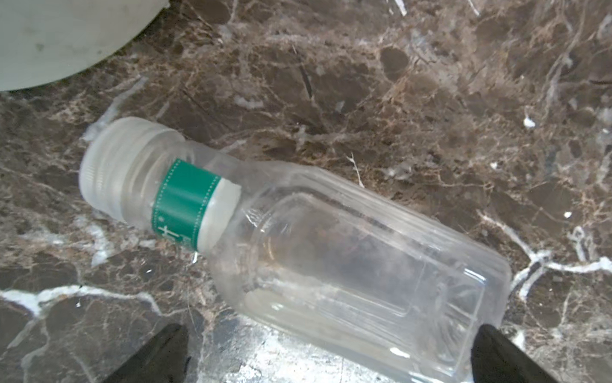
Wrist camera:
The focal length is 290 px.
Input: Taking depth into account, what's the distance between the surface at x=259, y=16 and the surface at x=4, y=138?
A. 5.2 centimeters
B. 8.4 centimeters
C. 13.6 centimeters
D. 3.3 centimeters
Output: C
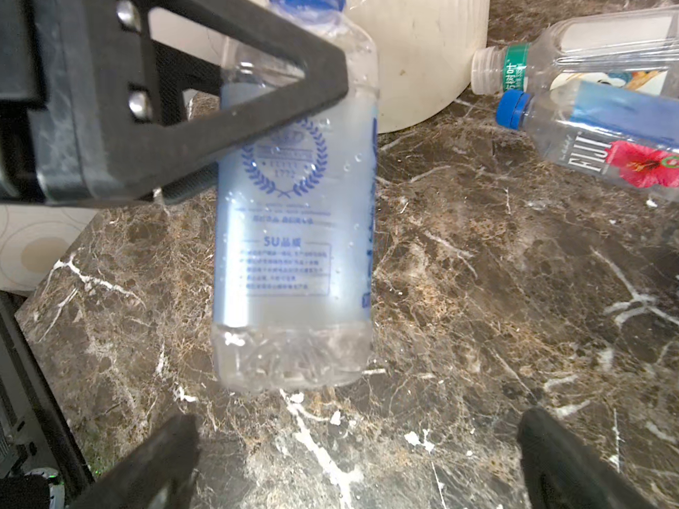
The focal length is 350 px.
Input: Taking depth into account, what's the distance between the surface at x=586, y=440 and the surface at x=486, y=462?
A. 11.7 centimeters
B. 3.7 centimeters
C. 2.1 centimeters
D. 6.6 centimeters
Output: D
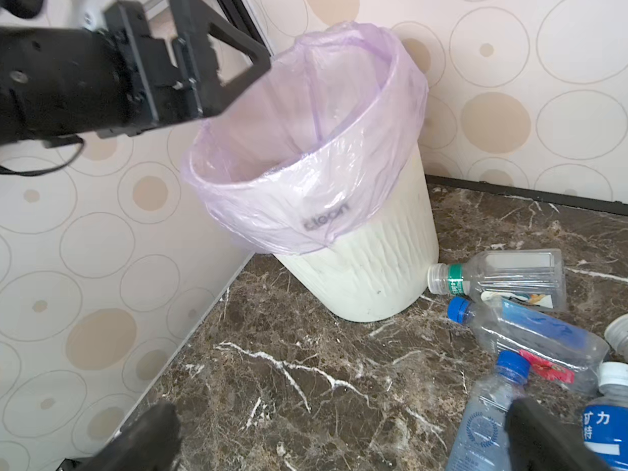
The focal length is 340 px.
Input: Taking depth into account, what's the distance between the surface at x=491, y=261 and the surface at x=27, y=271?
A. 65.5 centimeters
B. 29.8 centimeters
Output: A
